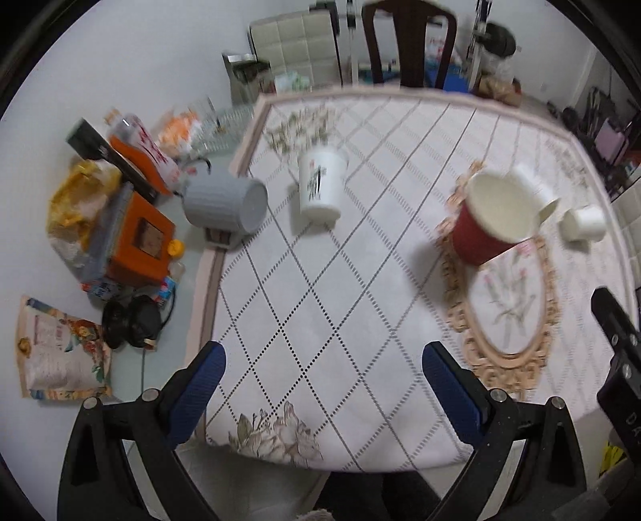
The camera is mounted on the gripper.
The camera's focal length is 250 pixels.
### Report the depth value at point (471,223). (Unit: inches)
8.5in

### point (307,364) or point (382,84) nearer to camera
Point (307,364)

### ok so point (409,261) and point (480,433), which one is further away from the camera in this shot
Point (409,261)

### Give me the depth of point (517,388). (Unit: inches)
8.6in

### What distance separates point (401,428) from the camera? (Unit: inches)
9.1in

